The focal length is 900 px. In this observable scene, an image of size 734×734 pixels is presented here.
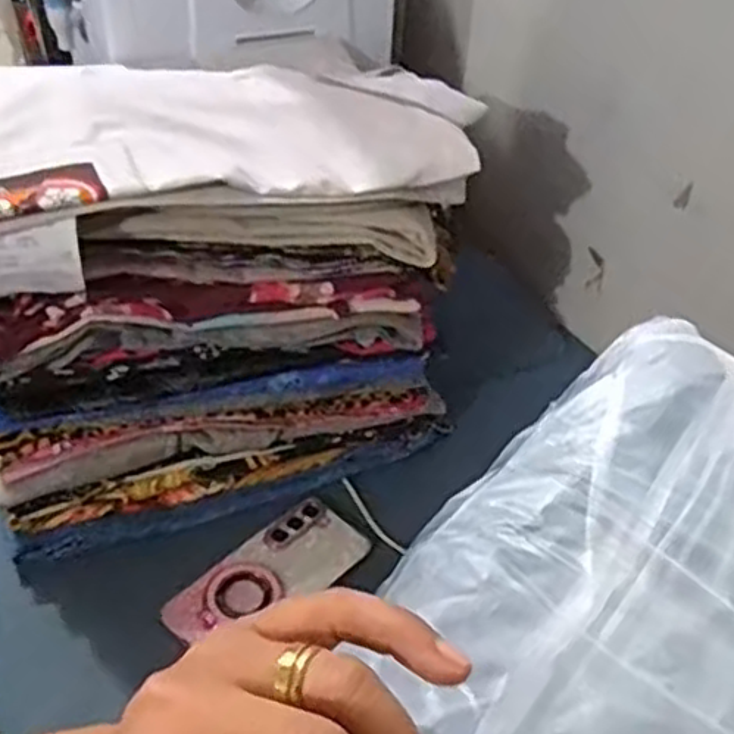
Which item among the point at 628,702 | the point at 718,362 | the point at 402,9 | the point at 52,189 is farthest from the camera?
the point at 402,9

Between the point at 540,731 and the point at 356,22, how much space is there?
0.76 meters

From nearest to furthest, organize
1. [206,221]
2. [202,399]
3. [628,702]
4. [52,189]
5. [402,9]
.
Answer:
[628,702] → [52,189] → [206,221] → [202,399] → [402,9]

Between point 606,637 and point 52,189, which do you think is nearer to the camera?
point 606,637

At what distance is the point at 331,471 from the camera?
78.5cm

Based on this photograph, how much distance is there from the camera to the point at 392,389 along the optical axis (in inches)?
30.14

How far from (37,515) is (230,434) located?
15.7 centimetres

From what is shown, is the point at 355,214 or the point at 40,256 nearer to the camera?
the point at 40,256

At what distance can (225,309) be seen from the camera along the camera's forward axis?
673 mm

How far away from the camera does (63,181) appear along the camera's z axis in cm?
57.2

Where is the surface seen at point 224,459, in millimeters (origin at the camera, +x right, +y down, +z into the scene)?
(-115, 75, 731)

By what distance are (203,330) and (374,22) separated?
0.39 meters

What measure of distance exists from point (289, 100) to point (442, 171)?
0.14 metres

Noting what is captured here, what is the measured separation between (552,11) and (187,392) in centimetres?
50.6

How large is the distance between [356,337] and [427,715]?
483 millimetres

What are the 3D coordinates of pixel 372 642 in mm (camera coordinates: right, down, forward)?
(2, 71, 230)

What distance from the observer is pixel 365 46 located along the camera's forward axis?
0.89 m

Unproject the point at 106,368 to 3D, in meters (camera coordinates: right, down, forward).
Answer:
(-0.188, 0.002, 0.658)

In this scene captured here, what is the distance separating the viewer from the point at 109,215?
0.59 metres

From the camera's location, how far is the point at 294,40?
0.86 m

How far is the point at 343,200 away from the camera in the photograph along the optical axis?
2.103 ft

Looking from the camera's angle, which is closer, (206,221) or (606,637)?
(606,637)

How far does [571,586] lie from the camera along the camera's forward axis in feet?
1.01
